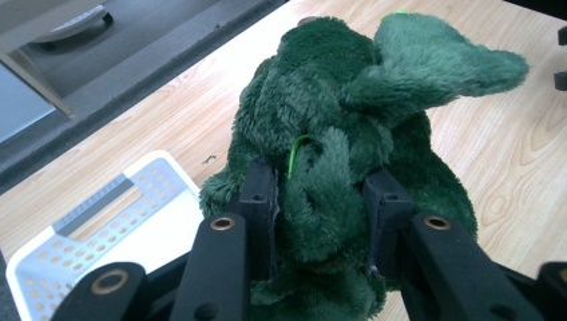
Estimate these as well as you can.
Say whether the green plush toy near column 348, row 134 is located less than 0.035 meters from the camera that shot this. No
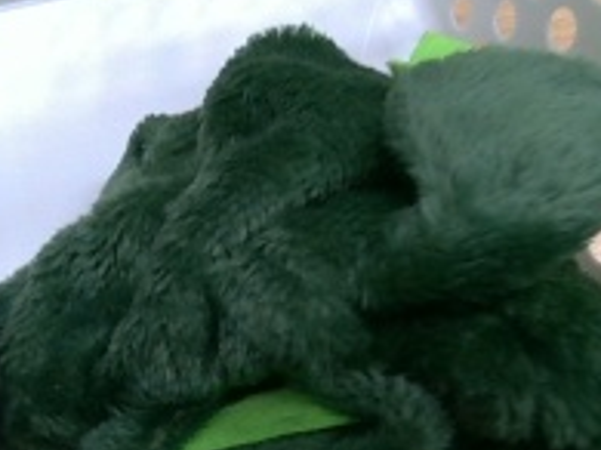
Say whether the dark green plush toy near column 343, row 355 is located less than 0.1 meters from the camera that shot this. Yes
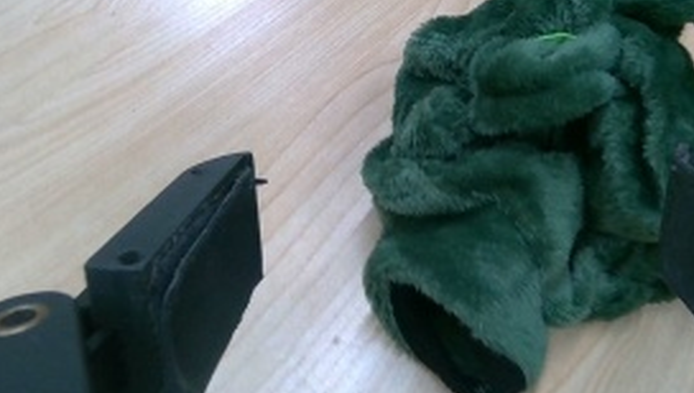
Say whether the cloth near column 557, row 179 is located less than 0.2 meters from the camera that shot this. Yes
